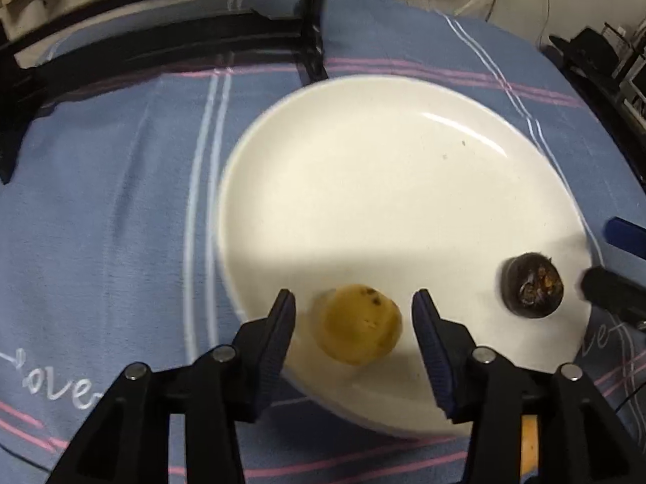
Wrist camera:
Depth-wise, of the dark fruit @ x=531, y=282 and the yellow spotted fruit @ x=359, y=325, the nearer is the yellow spotted fruit.
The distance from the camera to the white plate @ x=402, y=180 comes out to 215 millimetres.
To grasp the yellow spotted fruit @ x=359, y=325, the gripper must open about 36 millimetres.
